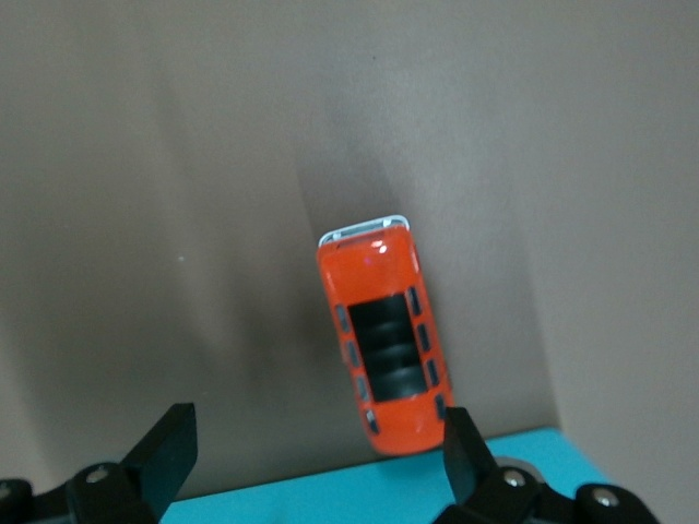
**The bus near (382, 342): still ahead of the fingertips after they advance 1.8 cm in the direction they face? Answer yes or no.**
yes

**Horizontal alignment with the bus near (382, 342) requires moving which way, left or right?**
Hmm, right.

